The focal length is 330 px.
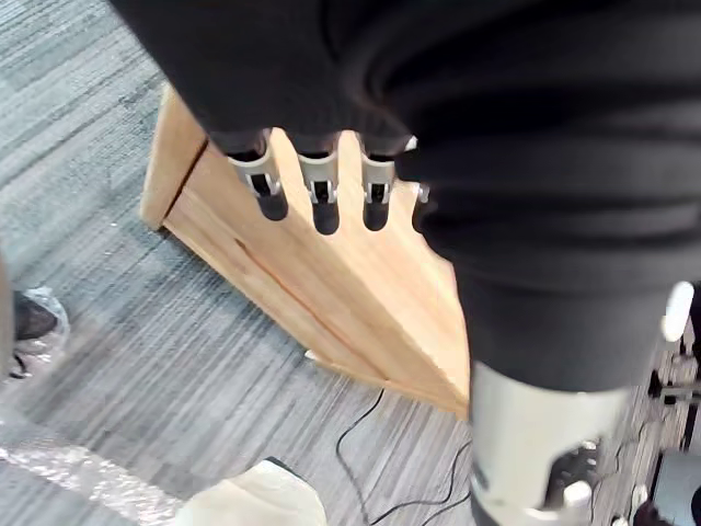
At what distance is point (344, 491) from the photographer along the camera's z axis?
0.723 m

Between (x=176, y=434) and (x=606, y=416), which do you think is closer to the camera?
(x=606, y=416)

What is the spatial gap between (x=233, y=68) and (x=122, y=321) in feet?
1.813

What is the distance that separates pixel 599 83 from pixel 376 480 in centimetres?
89.4

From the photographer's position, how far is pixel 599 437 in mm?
66

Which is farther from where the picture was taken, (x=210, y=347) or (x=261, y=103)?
(x=210, y=347)

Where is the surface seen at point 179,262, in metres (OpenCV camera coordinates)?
(-0.290, -0.018, 0.530)

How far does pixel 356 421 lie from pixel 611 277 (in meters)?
0.767

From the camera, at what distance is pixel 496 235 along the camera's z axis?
0.054 m

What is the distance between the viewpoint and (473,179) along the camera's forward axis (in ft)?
0.169

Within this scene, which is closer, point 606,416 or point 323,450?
point 606,416

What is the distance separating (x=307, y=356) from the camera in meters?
0.662

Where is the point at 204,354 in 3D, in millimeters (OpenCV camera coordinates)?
(-258, 134, 548)

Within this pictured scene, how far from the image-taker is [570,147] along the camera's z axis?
0.043m

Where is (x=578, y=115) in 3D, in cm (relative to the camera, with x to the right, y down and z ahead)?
(2.8, -2.0, 4.2)

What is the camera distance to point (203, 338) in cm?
54.7

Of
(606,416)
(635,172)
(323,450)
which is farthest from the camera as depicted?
(323,450)

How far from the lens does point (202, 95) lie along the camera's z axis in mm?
61

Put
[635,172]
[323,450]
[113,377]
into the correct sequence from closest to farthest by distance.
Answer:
[635,172] < [113,377] < [323,450]

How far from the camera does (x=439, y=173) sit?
0.055 meters

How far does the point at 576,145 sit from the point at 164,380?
60.6cm

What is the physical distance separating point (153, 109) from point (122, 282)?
270 millimetres

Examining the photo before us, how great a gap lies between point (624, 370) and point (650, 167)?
0.121ft
